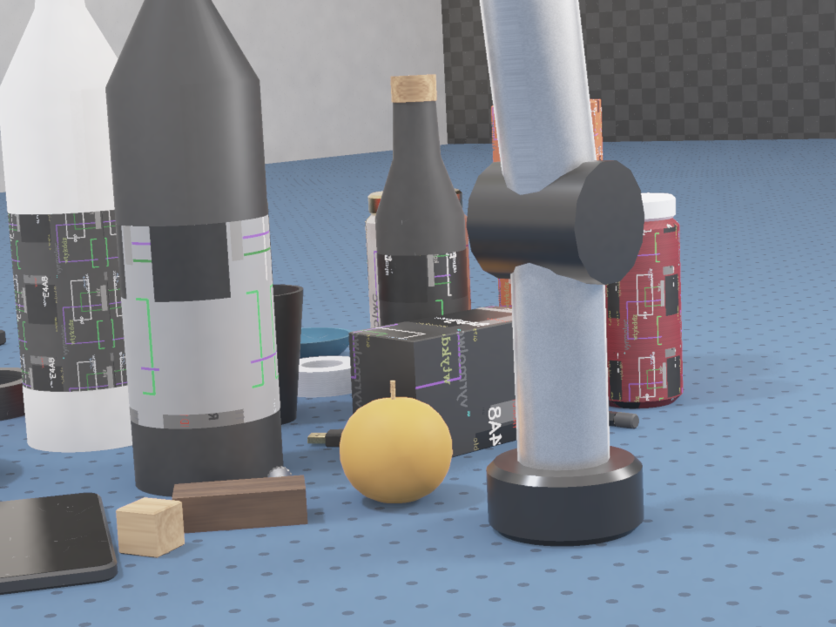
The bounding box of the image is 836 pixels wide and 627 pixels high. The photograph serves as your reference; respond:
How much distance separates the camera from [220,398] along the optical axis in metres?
0.889

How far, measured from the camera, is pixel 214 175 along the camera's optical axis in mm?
872

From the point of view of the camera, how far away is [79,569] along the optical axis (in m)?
0.745

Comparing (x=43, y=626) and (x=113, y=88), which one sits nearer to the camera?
(x=43, y=626)

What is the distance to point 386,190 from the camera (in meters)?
1.040

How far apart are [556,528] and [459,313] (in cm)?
28.2

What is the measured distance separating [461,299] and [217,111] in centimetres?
24.5

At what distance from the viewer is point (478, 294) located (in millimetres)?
1653

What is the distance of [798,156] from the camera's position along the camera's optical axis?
3.680m

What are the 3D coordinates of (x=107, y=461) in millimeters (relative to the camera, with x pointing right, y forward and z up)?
(-195, 991, -93)

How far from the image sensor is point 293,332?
106.6 centimetres

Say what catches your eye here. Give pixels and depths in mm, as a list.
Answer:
- block [242, 503]: 825 mm
- cube [150, 527]: 781 mm

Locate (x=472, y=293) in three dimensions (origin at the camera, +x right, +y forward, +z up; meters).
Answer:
(0.057, 1.662, 0.021)

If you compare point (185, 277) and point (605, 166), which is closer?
point (605, 166)

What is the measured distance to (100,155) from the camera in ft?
3.284

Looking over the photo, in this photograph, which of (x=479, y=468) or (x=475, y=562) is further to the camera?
(x=479, y=468)

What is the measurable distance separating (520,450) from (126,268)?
256 mm

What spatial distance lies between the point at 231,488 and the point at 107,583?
0.106 m
